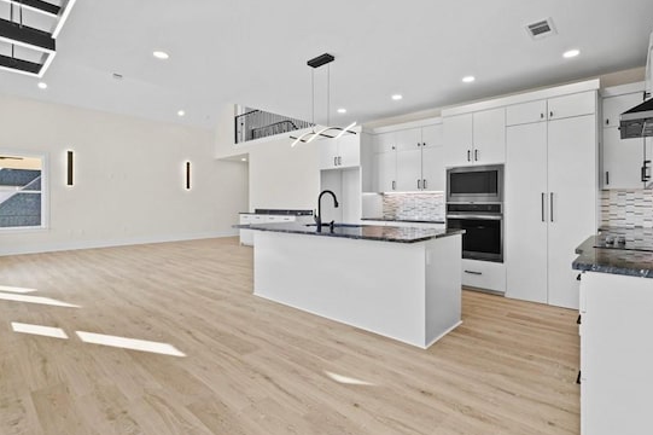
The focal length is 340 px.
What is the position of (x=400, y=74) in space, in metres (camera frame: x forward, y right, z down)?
(4.17, 0.93, -1.79)

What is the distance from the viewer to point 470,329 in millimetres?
3134

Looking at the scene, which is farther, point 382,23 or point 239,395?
point 382,23

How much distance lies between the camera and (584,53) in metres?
3.40

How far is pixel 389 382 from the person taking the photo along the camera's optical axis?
2262 mm

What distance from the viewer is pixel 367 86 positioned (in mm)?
4650

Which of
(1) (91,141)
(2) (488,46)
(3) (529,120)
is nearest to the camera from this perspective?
(2) (488,46)

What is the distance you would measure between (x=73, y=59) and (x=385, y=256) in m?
4.08

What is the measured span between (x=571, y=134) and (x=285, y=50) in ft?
10.8

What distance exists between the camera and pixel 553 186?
380 centimetres

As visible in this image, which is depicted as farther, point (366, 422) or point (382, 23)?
point (382, 23)

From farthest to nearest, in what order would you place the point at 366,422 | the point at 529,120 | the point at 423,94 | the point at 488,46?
the point at 423,94 → the point at 529,120 → the point at 488,46 → the point at 366,422

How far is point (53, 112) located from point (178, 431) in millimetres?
9349

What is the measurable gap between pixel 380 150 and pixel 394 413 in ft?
15.2

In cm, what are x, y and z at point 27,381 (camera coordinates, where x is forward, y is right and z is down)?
(241, -196, 107)

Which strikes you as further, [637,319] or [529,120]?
[529,120]

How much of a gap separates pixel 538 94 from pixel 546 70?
0.31 metres

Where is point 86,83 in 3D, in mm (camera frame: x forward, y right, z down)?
(8006, -5403, -3032)

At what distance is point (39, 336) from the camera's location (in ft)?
10.5

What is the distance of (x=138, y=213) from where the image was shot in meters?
9.71

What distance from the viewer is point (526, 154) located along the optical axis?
13.1ft

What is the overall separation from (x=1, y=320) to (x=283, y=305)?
8.99 feet

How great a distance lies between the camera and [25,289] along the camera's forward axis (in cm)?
488
